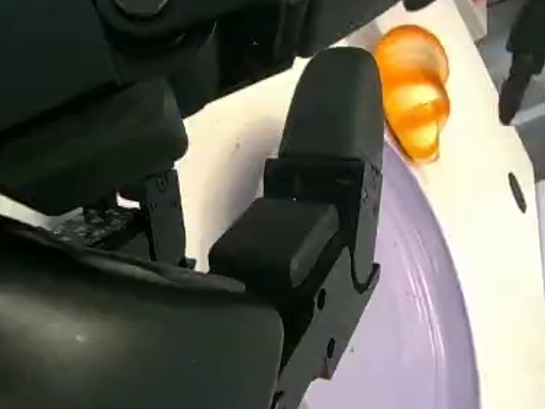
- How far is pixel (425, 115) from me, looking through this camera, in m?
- ~0.420 meters
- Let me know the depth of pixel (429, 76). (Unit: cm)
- ~42.6 centimeters
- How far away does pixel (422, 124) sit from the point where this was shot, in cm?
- ~42.2 centimeters
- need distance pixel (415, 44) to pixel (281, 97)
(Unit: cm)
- ~16.8 centimeters
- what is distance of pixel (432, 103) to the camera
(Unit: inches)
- ~16.6 inches
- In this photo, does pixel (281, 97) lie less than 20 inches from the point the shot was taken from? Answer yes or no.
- yes
